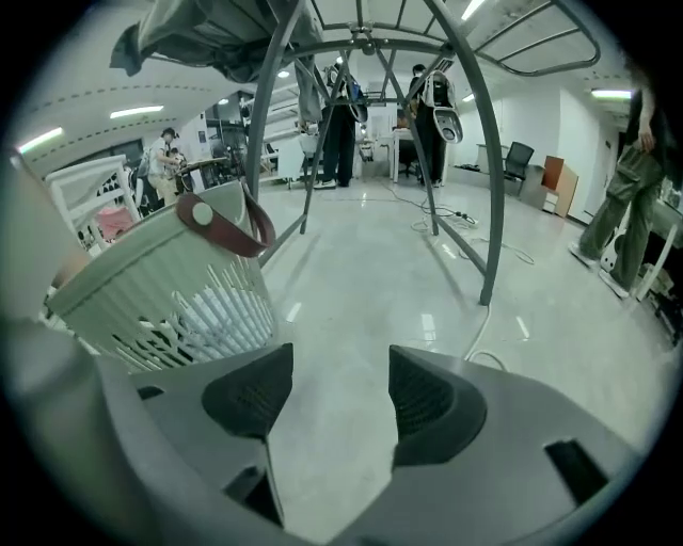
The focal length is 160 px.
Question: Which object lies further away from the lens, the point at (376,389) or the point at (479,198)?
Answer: The point at (479,198) is deeper.

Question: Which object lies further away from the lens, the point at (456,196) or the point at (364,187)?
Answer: The point at (364,187) is deeper.

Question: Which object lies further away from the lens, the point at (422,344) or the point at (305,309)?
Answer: The point at (305,309) is deeper.

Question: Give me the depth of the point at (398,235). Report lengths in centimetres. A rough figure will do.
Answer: It's about 70 cm away.

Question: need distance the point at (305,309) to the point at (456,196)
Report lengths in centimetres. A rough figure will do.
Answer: Best guess: 194 cm.

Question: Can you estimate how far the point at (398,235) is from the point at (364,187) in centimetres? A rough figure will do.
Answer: About 145 cm.

